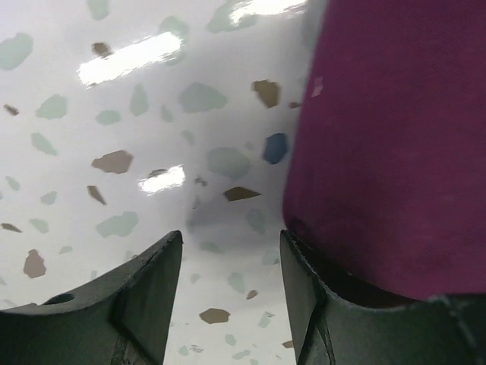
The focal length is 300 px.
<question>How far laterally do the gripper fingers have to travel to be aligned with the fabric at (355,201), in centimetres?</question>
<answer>Right 6.2 cm</answer>
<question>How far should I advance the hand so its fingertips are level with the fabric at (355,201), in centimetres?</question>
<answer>Around 1.2 cm</answer>
